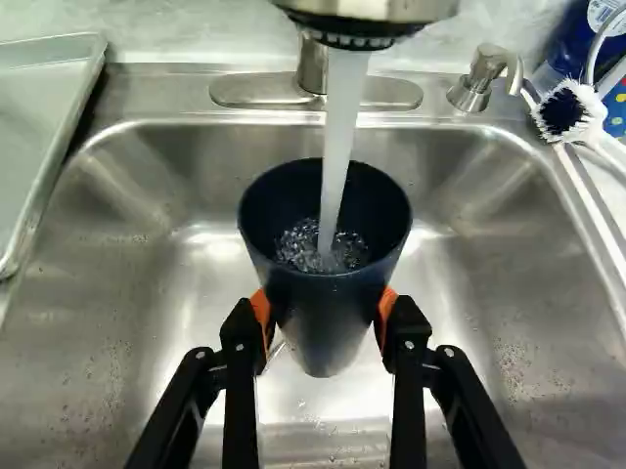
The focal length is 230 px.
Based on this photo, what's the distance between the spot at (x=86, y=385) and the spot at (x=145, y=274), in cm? 14.6 cm
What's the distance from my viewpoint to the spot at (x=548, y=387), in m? 0.266 m
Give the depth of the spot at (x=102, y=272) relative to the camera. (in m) 0.270 m
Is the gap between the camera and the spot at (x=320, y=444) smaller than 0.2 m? no
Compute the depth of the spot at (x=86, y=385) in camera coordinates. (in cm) 24.3 cm
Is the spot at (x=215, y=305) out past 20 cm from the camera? yes
